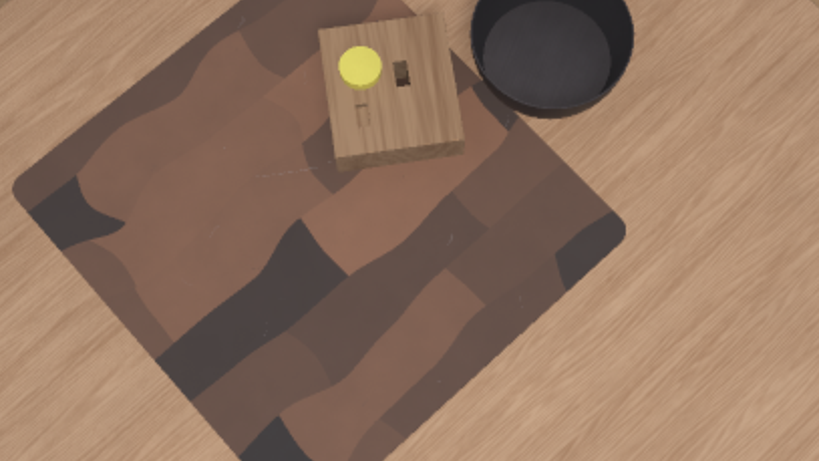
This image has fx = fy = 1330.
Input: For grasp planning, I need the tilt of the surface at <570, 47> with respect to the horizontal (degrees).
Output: roughly 0°
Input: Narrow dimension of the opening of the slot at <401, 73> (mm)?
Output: roughly 12 mm
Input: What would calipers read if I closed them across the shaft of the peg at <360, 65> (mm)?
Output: roughly 35 mm
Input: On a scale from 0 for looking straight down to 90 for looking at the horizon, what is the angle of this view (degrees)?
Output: roughly 17°
